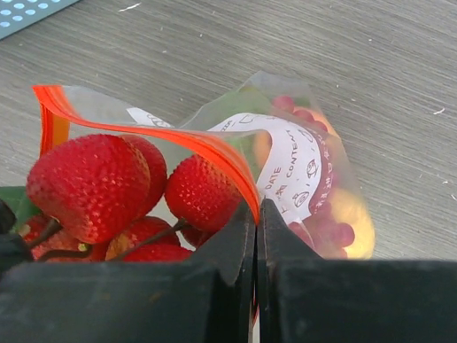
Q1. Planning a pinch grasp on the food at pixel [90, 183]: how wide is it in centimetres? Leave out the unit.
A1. 3.8

